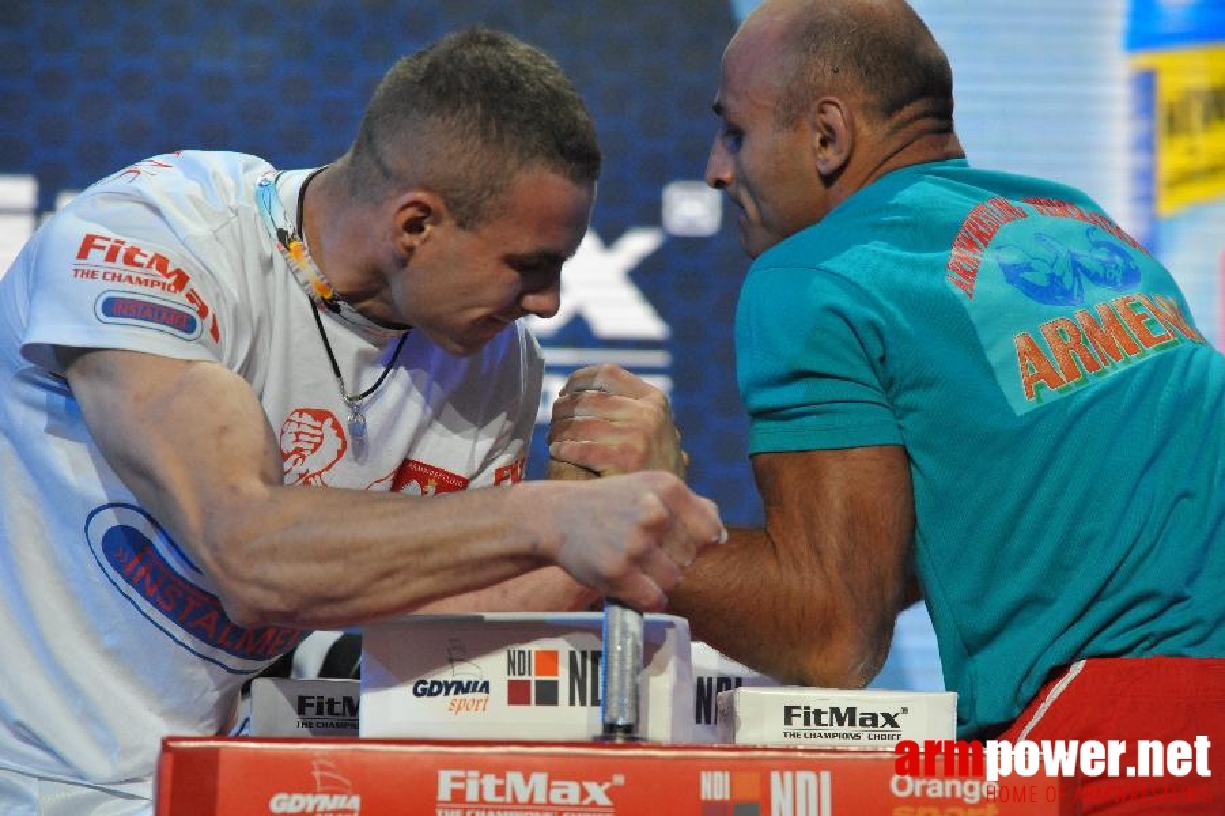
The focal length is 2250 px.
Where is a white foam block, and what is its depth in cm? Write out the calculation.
Pixel: (515, 677)
Opposite edges: (363, 677), (692, 677)
Apparent size = 692 - 363 = 329 px
Physical size: about 25.5 cm
Depth = focal length * physical size / apparent size = 2250 * 25.5 / 329 = 174.4 cm
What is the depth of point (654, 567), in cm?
167.3
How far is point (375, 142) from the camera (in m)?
2.086
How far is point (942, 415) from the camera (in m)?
2.000
